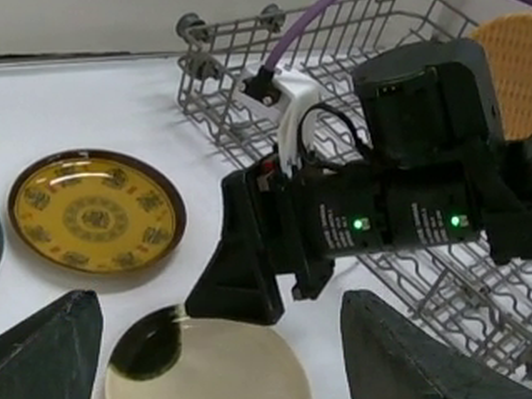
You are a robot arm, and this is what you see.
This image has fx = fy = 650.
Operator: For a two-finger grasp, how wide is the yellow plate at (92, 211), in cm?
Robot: 14.8 centimeters.
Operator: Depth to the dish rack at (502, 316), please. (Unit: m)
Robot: 0.549 meters.
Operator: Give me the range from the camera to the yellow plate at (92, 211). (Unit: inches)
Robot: 22.6 inches.
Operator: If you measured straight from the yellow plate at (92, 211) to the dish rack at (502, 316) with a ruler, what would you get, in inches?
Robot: 14.3 inches.
